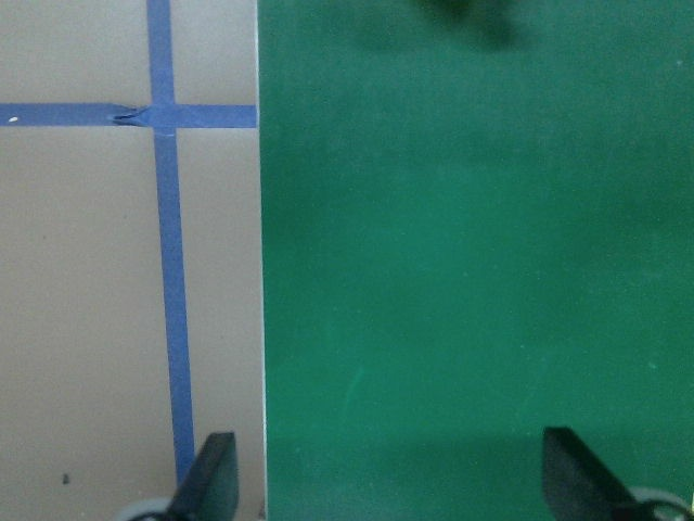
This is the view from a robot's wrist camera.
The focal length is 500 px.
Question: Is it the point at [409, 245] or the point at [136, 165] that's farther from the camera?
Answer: point at [136, 165]

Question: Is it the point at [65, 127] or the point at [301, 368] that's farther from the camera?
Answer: point at [65, 127]

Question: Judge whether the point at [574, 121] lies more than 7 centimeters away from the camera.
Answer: Yes

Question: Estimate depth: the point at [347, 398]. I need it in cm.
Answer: 16.8

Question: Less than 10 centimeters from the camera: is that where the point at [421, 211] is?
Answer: No

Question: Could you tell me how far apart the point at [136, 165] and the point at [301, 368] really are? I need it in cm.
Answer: 12.8

